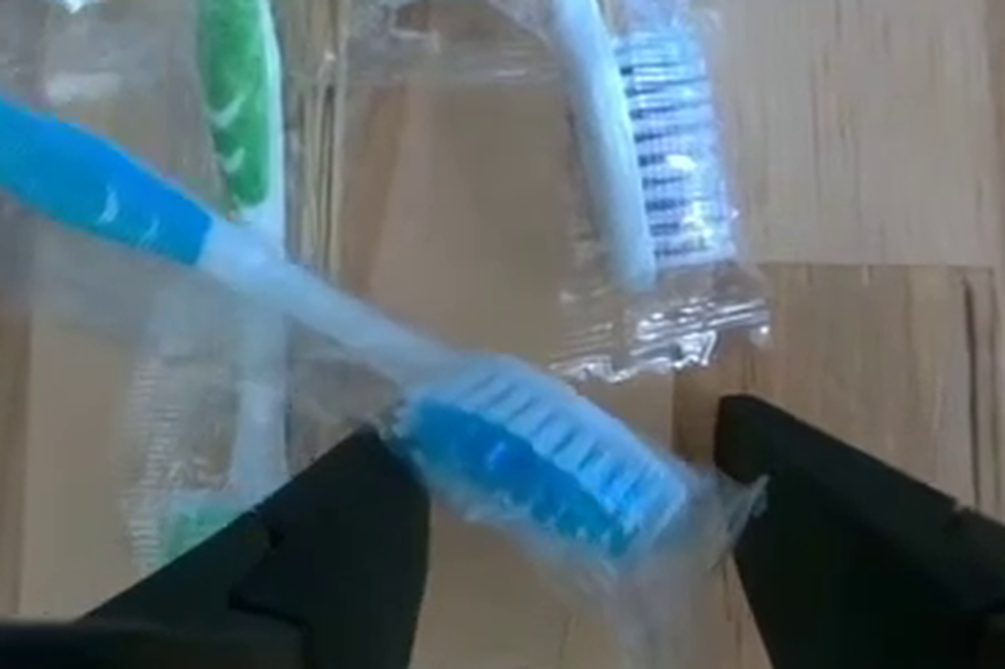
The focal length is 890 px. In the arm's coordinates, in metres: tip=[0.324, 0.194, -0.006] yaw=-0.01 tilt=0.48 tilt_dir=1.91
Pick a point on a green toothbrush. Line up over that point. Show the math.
Green toothbrush: at (230, 45)
Where the gripper would land: (592, 425)
Offset right in the picture ≈ -0.046 m
Offset up in the picture ≈ 0.049 m
Picture right, in the arm's axes = (cos(yaw), sin(yaw)) = (cos(-0.01), sin(-0.01)) = (1.000, -0.010)
Picture up, in the arm's axes = (-sin(yaw), cos(yaw)) = (0.010, 1.000)
Move = offset right · picture right + offset up · picture up = -0.046 · (1.000, -0.010) + 0.049 · (0.010, 1.000) = (-0.046, 0.049) m
Target = tip + move = (0.324, 0.194) + (-0.046, 0.049) = (0.278, 0.243) m
Distance to move = √((-0.046)² + 0.049²) = 0.067 m
Already lined up (within 0.02 m)? 0.067 ≥ 0.02, so no
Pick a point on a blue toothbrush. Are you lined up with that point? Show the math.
Blue toothbrush: at (25, 140)
Where the gripper would land: (592, 425)
Offset right in the picture ≈ -0.072 m
Offset up in the picture ≈ 0.036 m
Picture right, in the arm's axes = (cos(yaw), sin(yaw)) = (cos(-0.01), sin(-0.01)) = (1.000, -0.010)
Picture up, in the arm's axes = (-sin(yaw), cos(yaw)) = (0.010, 1.000)
Move = offset right · picture right + offset up · picture up = -0.072 · (1.000, -0.010) + 0.036 · (0.010, 1.000) = (-0.072, 0.037) m
Target = tip + move = (0.324, 0.194) + (-0.072, 0.037) = (0.252, 0.231) m
Distance to move = √((-0.072)² + 0.037²) = 0.081 m
Lined up (within 0.02 m)? 0.081 ≥ 0.02, so no
